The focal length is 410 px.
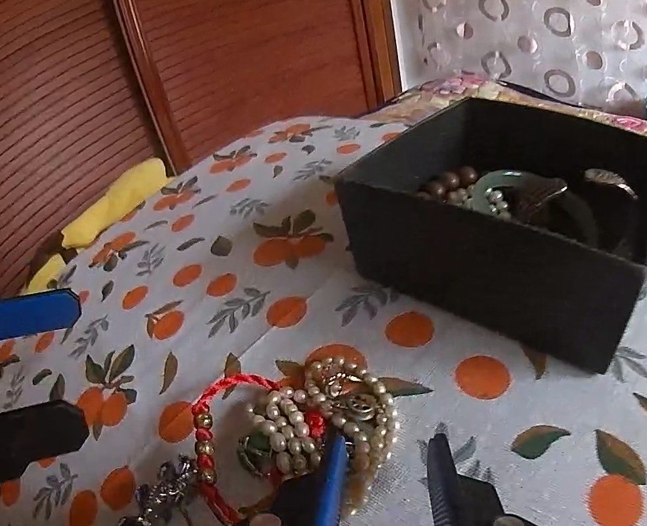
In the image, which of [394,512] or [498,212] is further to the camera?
[498,212]

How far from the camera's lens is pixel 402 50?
2.092 m

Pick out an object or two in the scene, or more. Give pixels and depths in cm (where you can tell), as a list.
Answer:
- black open box (496,270): 14.0 cm
- wooden wall (88,62): 67.9 cm
- red cord bracelet (205,448)
- green bangle (513,184)

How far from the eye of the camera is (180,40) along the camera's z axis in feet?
2.575

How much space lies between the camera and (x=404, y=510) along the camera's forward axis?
0.372ft

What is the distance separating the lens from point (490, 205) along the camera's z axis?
0.682 ft

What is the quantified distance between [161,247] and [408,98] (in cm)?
114.6

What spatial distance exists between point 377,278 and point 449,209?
0.220ft

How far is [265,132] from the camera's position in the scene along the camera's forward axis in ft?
1.443

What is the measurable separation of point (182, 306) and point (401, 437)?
0.150m

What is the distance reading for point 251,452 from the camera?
138 millimetres

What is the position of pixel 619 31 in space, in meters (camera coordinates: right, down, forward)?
(1.199, -1.121, 1.255)

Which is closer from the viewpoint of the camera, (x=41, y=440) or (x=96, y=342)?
(x=41, y=440)

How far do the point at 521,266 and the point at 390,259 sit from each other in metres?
0.064

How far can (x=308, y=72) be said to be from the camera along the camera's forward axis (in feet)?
3.562

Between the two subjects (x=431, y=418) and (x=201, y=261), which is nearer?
(x=431, y=418)

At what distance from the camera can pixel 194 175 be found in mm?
393

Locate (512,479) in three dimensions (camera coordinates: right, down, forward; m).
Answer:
(0.061, 0.070, 0.111)
